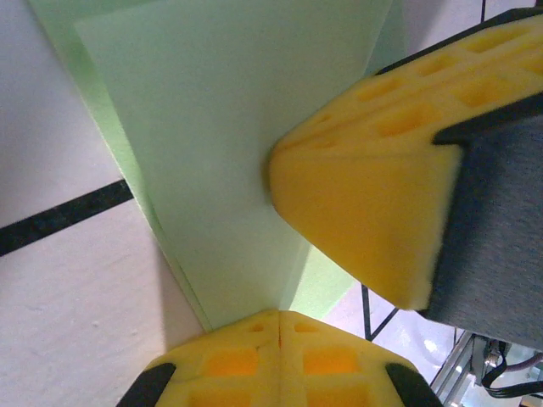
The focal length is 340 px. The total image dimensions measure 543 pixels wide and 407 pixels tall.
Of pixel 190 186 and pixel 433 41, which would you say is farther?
pixel 433 41

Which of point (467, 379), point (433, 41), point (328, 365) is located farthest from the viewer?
point (467, 379)

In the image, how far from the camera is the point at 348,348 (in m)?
0.070

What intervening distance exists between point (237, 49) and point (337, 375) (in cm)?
6.6

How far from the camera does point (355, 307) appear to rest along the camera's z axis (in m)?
0.125

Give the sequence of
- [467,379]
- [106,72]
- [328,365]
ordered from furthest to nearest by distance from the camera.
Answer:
[467,379] > [328,365] > [106,72]

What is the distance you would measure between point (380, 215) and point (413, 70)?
0.040 meters

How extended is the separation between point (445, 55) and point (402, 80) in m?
0.010

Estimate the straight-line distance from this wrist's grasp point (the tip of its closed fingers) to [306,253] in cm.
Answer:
2.3

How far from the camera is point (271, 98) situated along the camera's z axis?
76 millimetres

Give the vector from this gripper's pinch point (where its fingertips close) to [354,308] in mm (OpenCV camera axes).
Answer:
(30, 4, 31)

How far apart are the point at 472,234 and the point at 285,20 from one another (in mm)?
58

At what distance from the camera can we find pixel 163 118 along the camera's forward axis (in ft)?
0.199

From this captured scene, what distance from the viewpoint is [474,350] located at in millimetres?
277

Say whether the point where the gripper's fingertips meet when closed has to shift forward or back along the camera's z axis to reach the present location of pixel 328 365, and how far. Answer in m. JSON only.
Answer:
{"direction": "back", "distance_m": 0.020}

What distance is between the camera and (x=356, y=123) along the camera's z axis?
0.216 ft

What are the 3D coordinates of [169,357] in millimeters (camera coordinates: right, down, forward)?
(-20, 30, 67)

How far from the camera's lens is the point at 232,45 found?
67mm

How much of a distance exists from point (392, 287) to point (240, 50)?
55mm

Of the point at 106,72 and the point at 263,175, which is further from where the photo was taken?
the point at 263,175

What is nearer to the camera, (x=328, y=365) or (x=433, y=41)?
(x=328, y=365)

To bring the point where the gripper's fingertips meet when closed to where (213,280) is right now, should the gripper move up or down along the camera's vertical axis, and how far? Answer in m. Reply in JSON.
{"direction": "up", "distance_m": 0.017}

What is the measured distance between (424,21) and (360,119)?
0.074 metres

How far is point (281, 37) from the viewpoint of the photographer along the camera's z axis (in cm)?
7.4

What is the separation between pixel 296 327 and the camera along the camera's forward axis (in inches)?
3.20

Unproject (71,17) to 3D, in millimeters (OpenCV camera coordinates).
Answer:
(-29, -27, 48)

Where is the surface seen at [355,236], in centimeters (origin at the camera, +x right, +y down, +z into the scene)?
(1.6, 0.6, 6.4)
